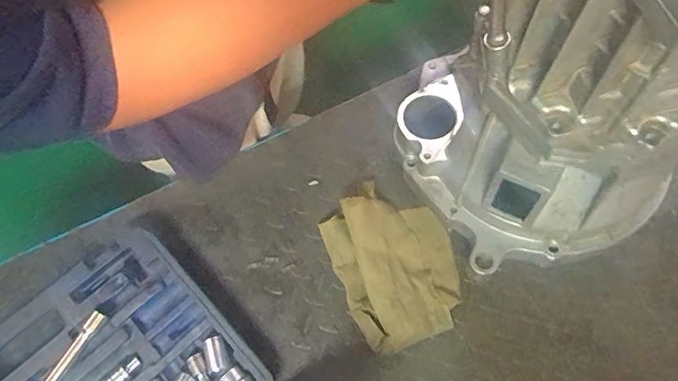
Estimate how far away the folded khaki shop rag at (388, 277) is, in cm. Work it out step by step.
Opposite edges: (362, 182), (424, 340)
Real size ≈ 22.0 cm
Size in pixels = sqrt((424 - 362)^2 + (340 - 182)^2) = 170 px
Focal length ≈ 470 px
Distance from the camera = focal length * real size / size in pixels = 470 * 22.0 / 170 = 60.8 cm
